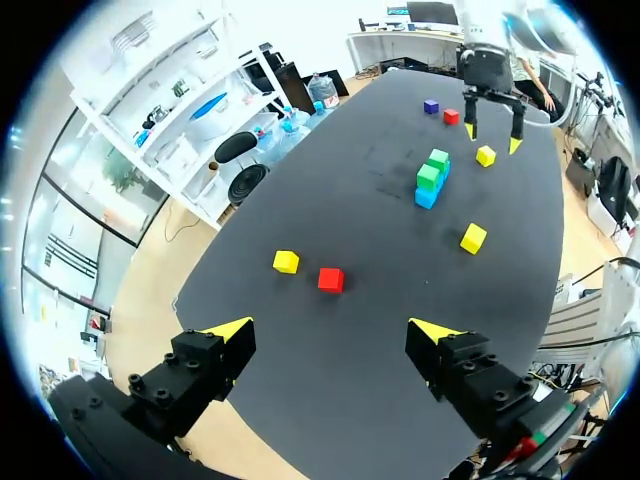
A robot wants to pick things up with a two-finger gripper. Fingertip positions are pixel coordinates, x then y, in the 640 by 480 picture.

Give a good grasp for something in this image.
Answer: [[416, 171], [451, 180]]

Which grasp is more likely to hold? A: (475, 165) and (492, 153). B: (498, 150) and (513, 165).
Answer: A

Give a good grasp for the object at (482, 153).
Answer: [[475, 149], [493, 171]]

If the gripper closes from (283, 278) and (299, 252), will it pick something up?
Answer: Yes

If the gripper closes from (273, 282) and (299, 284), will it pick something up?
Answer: No

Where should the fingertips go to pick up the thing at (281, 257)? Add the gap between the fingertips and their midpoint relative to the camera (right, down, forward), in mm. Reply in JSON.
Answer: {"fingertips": [[283, 246], [290, 285]], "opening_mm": 77, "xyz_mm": [-76, 37, 363]}

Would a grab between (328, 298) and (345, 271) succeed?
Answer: Yes

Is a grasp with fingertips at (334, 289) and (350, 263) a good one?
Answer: No

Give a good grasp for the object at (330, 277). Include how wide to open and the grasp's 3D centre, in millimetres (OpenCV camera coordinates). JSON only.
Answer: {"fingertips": [[317, 275], [345, 295]], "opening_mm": 59, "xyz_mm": [2, 64, 323]}

